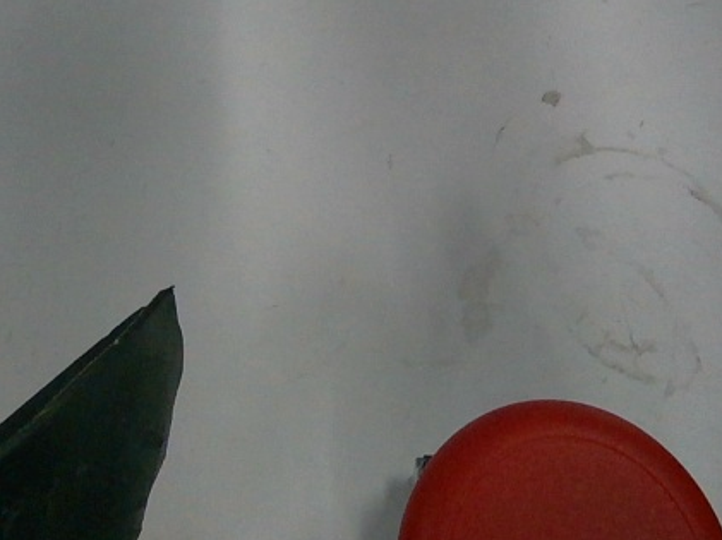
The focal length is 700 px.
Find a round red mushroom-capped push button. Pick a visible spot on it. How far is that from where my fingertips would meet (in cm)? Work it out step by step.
Where the fingertips would meet: at (456, 335), depth ≈ 10.0 cm
Round red mushroom-capped push button: at (568, 498), depth ≈ 8.0 cm
Forward = object depth - fingertip depth = 8.0 - 10.0 = -2.0 cm
Right of the fingertips ≈ 1.1 cm
Down from the fingertips ≈ 1.5 cm
Total distance = sqrt(forward^2 + right^2 + down^2) = sqrt((-2.0)^2 + 1.1^2 + 1.5^2) = 2.7 cm
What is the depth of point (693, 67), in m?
0.209
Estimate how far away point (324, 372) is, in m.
0.157
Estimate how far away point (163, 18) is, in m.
0.208
